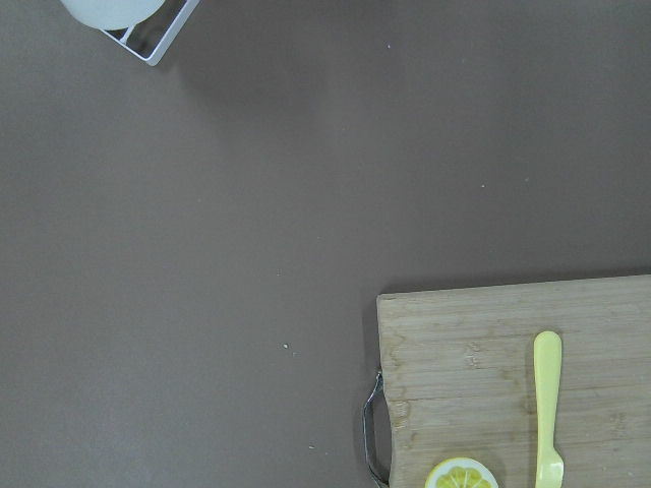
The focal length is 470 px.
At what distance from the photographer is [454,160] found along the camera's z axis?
383 millimetres

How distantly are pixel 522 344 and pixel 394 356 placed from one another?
102mm

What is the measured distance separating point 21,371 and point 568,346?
0.450m

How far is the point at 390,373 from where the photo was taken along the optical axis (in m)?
0.380

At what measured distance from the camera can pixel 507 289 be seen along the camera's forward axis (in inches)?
14.77

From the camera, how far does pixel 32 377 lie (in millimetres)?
397

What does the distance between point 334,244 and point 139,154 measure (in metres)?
0.174

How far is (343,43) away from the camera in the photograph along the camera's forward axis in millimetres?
378

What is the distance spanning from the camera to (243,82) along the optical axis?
0.380m

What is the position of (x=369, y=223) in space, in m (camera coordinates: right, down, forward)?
(0.036, -0.019, 0.387)

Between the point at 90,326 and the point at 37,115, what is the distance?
0.178 m

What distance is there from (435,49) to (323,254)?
0.614 feet

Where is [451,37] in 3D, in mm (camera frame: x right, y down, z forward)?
(100, -167, 376)

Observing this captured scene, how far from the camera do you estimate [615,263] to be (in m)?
0.387

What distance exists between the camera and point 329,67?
379mm

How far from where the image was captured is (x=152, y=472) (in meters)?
0.402

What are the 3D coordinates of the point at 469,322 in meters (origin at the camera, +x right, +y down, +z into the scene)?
(0.114, 0.061, 0.377)

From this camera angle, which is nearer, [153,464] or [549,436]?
[549,436]

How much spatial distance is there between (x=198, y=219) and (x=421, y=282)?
0.190 m
